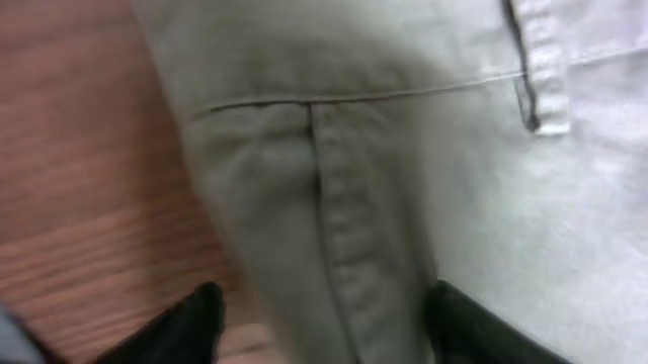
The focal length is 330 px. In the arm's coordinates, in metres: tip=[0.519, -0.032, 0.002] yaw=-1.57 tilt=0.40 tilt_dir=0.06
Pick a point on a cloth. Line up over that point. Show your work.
Cloth: pixel (415, 130)
Going straight down, the gripper lands at: (324, 290)
Error right in the picture: about 0.027 m
Error up in the picture: about 0.049 m
Picture right, in the arm's axes = (cos(yaw), sin(yaw)) = (cos(-1.57), sin(-1.57)) = (0.001, -1.000)
Picture up, in the arm's axes = (-sin(yaw), cos(yaw)) = (1.000, 0.001)
Move = error right * picture right + error up * picture up = 0.027 * (0.001, -1.000) + 0.049 * (1.000, 0.001) = (0.049, -0.027) m
Target = tip + move = (0.519, -0.032) + (0.049, -0.027) = (0.568, -0.059) m
Length of the move = sqrt(0.049^2 + (-0.027)^2) = 0.056 m
Lined up before moving (within 0.02 m)? 0.056 >= 0.02, so no
